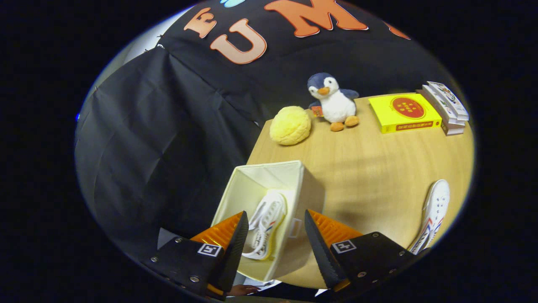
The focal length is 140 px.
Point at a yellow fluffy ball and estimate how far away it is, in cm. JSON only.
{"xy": [290, 125], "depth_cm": 43.5}
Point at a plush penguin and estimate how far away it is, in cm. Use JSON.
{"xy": [334, 103], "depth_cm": 37.2}
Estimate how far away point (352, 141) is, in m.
0.373
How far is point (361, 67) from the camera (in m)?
0.384
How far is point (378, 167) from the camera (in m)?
0.277
